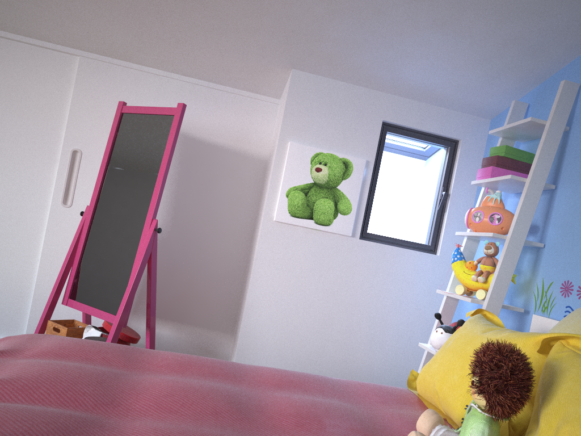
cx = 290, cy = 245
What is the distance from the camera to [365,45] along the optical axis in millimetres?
2460

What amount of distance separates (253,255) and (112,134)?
1.01 m

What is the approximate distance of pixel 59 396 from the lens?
1.14 meters

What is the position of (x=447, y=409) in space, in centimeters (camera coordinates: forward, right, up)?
(148, 46, -48)

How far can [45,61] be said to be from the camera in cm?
291

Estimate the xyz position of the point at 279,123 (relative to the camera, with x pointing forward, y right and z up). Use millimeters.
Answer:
(2875, -63, 699)

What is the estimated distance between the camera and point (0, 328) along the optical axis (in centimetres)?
292

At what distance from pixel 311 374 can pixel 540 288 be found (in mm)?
1188

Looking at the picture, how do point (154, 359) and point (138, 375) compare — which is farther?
point (154, 359)

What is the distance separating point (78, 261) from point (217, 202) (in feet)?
2.85

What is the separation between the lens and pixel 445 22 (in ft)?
7.29

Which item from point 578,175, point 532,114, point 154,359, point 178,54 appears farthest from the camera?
point 178,54

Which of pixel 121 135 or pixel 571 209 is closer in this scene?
pixel 571 209

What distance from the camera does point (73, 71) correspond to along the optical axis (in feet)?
9.63

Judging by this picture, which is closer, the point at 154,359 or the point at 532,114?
the point at 154,359

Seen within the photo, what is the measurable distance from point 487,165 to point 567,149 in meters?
0.35

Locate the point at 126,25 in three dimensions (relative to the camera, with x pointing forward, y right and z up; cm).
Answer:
(260, -85, 114)

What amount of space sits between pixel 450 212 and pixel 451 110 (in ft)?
1.92

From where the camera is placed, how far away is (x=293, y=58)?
2.66 m

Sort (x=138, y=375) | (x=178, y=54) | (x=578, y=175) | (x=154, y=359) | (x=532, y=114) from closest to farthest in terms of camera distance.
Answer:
(x=138, y=375), (x=154, y=359), (x=578, y=175), (x=532, y=114), (x=178, y=54)

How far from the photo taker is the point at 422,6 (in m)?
2.15

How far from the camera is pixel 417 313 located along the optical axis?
293 centimetres

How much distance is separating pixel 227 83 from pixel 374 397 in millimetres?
2110
